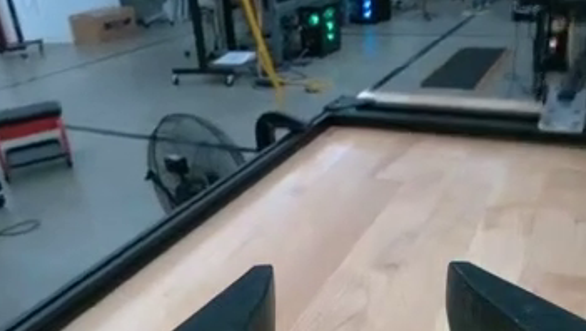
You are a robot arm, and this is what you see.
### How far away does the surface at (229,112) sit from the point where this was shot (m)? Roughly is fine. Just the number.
3.2

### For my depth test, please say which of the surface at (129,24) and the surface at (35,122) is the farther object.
surface at (129,24)

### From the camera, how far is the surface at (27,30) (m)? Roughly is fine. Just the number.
5.0

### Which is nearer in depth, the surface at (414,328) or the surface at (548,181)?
surface at (414,328)

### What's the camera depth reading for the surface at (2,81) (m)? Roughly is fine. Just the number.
4.4

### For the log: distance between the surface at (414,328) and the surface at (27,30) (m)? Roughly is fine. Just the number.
5.5

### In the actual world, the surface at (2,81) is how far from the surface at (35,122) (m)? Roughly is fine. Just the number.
2.0

